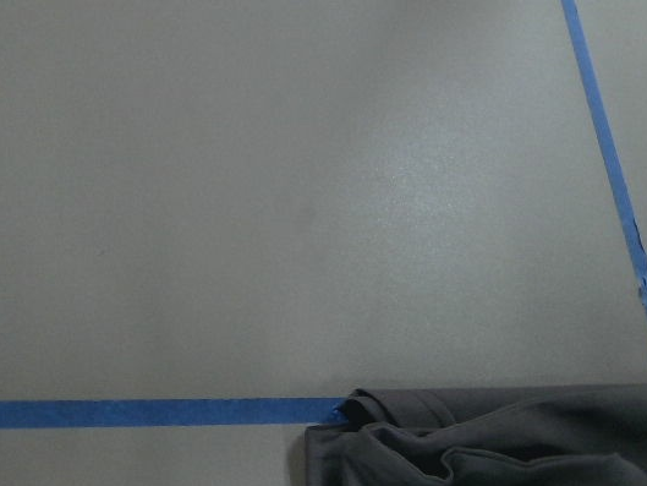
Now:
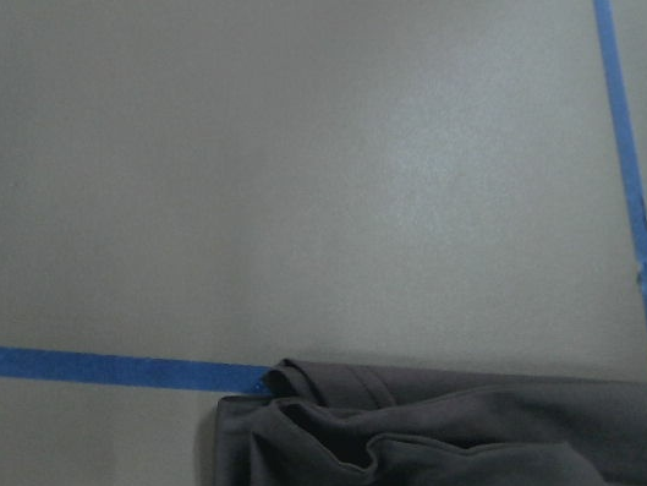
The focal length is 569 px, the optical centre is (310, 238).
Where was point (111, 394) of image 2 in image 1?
[208, 434]
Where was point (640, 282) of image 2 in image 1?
[641, 296]
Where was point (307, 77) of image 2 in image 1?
[340, 138]
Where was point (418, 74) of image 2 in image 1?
[434, 127]
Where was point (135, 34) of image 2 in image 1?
[188, 111]
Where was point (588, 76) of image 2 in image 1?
[577, 118]
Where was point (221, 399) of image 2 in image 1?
[307, 429]
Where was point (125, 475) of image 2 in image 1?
out of view
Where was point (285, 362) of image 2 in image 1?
[358, 392]
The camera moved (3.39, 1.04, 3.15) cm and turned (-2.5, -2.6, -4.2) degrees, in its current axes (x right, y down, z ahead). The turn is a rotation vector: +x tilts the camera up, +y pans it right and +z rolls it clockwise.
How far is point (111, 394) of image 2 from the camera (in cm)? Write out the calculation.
In image 1: (208, 434)
Lens distortion: small
Corrected for the turn = (208, 434) rotated by (2.5, 2.6, 4.2) degrees = (223, 398)
Disparity in x = 223 − 111 = 112 px
Pixels from centre = 223 − 310 = -87 px
Depth = (focal length × move right − pixels from centre × move ahead) / disparity = (569 × 3.39 − (-87) × 3.15) / 112 = (1928.91 − (-274.05)) / 112 = 2202.96 / 112 = 19.7 cm
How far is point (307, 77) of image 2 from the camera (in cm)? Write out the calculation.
In image 1: (340, 138)
Lens distortion: small
Corrected for the turn = (340, 138) rotated by (2.5, 2.6, 4.2) degrees = (375, 115)
Disparity in x = 375 − 307 = 68 px
Pixels from centre = 375 − 310 = 65 px
Depth = (focal length × move right − pixels from centre × move ahead) / disparity = (569 × 3.39 − 65 × 3.15) / 68 = (1928.91 − 204.75) / 68 = 1724.16 / 68 = 25.4 cm
